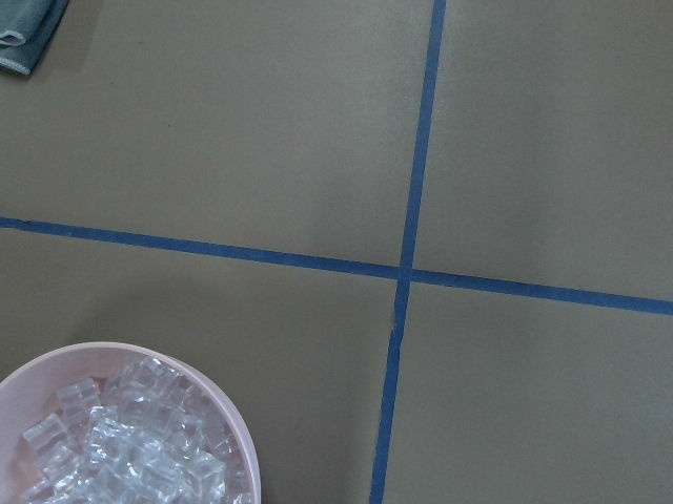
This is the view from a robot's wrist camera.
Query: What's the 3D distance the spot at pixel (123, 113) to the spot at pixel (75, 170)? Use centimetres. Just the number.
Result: 6.6
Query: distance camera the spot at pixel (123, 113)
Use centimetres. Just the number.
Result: 43.5
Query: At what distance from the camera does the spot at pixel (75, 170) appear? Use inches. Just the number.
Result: 17.0
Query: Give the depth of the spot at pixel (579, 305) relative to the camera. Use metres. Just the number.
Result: 0.370
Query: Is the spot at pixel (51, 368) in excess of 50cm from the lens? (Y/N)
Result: N.
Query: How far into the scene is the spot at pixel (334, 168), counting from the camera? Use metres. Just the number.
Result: 0.406
